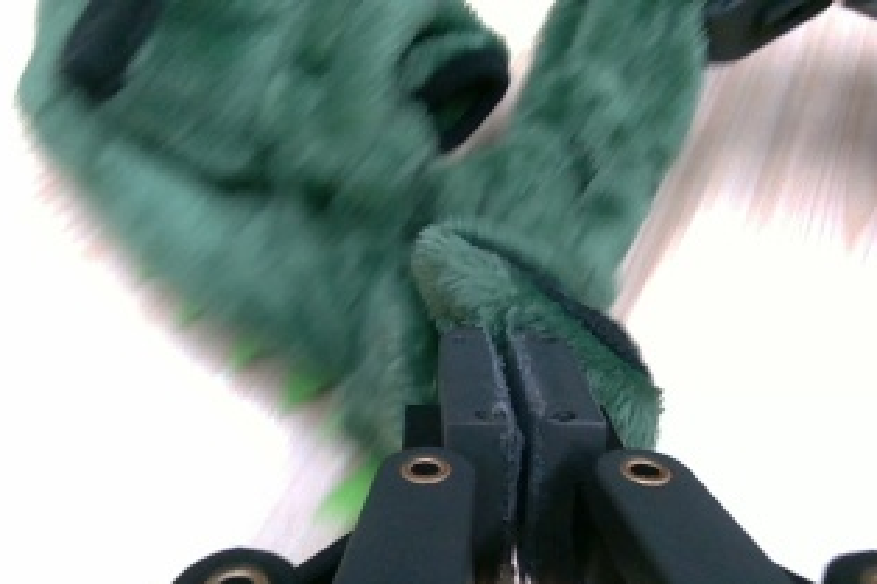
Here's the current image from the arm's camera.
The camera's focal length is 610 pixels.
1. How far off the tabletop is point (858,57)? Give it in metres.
It's 0.000 m up.
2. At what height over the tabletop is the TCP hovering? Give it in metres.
I'd estimate 0.060 m.
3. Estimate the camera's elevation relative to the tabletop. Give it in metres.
The camera is at 0.161 m.
